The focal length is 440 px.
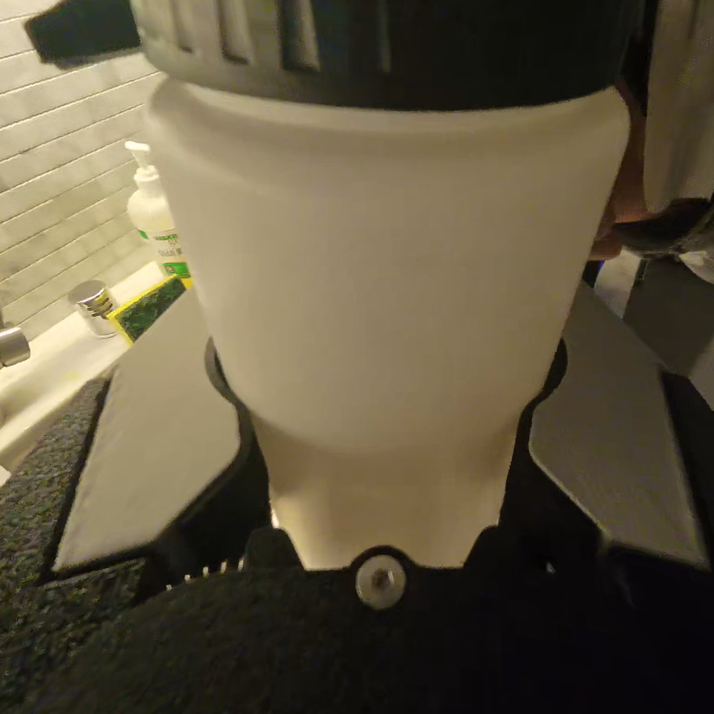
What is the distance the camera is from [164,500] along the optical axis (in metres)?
0.071

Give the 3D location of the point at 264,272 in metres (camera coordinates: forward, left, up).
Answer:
(0.056, 0.011, 0.011)

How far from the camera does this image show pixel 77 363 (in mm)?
552

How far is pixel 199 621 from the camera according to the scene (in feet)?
0.179

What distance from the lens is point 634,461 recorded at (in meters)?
0.070

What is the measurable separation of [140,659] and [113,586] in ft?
0.043

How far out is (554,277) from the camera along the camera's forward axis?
2.28 inches

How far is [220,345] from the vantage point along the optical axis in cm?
7.7

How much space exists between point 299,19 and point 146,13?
0.88 inches

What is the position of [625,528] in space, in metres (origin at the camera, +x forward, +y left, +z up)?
(0.062, -0.038, -0.024)

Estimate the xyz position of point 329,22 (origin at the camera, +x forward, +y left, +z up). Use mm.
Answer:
(38, 3, 32)

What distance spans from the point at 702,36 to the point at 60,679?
10.7cm

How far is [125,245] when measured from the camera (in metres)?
0.623

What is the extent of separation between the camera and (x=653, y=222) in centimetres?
15.5

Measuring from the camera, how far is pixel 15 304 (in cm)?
55.3

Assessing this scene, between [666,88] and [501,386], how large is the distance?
53 millimetres
